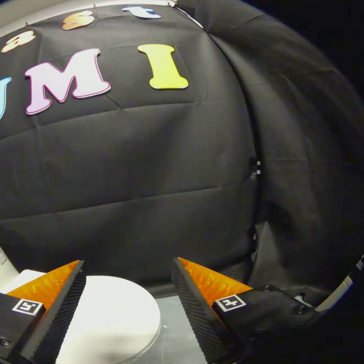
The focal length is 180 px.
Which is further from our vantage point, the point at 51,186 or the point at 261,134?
the point at 261,134

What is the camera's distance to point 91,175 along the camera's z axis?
0.560 metres

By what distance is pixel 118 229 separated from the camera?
608 mm

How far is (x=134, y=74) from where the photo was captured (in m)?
0.568

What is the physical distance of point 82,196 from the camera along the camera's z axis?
1.818 feet

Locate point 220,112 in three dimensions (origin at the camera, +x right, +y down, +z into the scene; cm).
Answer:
(17.8, -32.2, 68.8)

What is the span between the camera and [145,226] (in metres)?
0.640

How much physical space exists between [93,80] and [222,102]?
1.721 feet

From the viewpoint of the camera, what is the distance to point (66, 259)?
547 millimetres

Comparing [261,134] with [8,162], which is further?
[261,134]

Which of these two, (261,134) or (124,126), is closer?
(124,126)

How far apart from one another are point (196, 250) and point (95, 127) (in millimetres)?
693

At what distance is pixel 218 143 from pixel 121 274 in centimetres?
73.8

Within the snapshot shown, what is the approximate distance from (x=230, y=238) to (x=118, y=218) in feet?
1.685

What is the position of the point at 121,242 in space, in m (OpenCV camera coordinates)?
(-0.217, 0.263, 0.617)

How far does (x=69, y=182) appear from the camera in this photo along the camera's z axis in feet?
1.752

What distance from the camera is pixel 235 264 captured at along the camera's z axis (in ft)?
2.748
